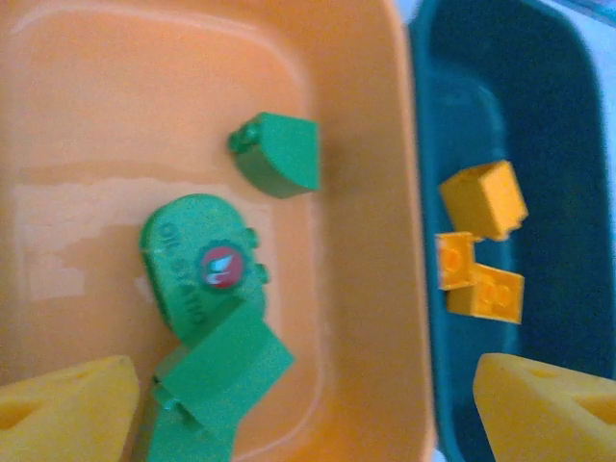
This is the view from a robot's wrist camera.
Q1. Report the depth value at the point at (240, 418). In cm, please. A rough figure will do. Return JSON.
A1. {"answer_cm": 13}

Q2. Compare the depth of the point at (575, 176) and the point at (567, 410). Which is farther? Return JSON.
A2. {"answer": "point at (575, 176)"}

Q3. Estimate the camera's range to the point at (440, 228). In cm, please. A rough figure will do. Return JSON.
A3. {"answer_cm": 25}

